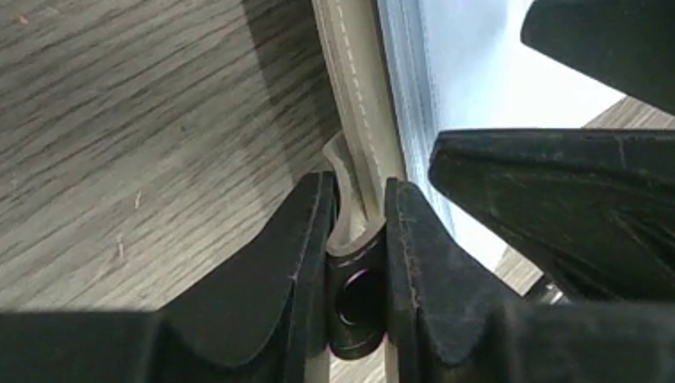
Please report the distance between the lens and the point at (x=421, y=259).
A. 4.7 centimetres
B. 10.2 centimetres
B
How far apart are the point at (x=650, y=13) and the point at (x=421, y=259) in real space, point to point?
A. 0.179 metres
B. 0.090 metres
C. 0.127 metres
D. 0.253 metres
B
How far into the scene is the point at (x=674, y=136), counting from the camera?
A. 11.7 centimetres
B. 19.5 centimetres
A
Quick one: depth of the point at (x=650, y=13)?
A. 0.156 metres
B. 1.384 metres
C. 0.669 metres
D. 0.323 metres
A
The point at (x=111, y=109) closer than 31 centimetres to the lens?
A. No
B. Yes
B
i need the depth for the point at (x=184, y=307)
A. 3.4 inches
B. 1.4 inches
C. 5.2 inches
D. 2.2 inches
A
